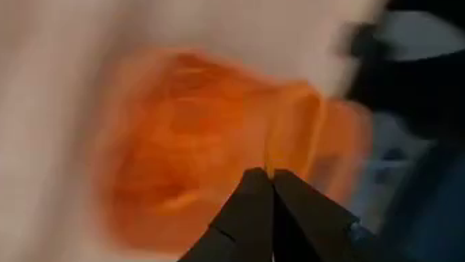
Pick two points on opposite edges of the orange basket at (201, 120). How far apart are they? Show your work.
Real size ≈ 15.5 cm
Edge pixels: (100, 141), (354, 175)
Apparent size = √((354 - 100)² + (175 - 141)²) = 256 px
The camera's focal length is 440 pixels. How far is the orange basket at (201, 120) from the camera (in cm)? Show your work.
Distance from the camera = focal length × real size / apparent size = 440 × 15.5 / 256 = 26.6 cm
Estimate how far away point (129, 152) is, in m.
0.250
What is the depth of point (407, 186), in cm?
109.3
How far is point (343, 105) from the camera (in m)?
0.266
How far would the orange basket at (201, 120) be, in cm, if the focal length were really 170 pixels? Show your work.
Distance from the camera = focal length × real size / apparent size = 170 × 15.5 / 256 = 10.3 cm
